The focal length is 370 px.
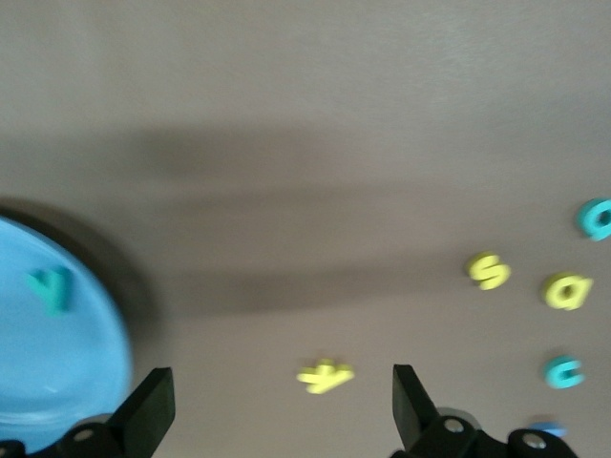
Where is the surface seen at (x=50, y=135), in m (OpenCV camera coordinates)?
(-0.155, -0.059, 0.220)

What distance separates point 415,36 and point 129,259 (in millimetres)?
225

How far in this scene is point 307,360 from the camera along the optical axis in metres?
0.28

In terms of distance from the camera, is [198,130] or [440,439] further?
[198,130]

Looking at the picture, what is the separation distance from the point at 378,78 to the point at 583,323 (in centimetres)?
23.3

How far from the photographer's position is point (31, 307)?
0.834 ft

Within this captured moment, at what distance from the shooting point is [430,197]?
237 millimetres

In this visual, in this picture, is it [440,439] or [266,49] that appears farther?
[266,49]

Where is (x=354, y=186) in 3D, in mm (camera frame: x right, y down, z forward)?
(29, -29, 234)

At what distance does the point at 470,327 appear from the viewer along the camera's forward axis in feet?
0.89

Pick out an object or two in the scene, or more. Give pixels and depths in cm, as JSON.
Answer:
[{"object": "blue plate", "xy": [76, 372], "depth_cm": 27.2}]

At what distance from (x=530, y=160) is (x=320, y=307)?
6.56 inches

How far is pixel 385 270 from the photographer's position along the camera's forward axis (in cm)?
25.4

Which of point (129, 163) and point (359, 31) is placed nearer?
point (359, 31)

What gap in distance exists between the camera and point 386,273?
254 millimetres

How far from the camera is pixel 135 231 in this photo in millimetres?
241

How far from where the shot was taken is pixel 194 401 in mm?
290

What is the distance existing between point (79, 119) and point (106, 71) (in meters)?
0.03
